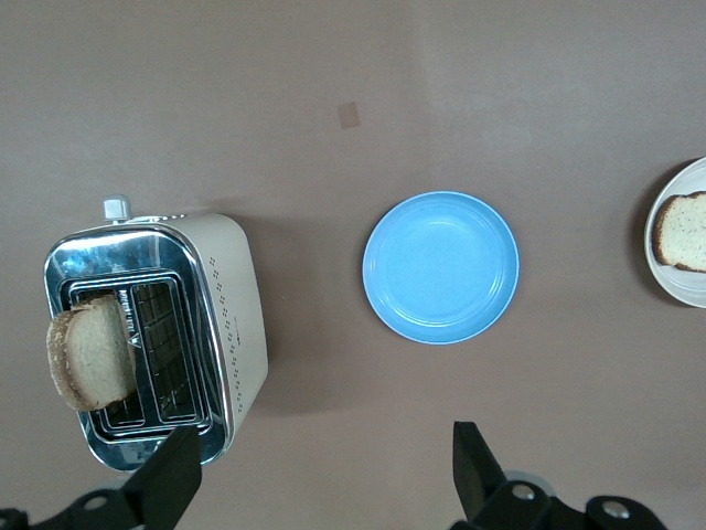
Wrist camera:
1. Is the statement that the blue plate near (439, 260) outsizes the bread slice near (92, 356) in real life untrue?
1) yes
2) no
2
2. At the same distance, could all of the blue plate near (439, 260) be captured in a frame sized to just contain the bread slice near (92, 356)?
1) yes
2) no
2
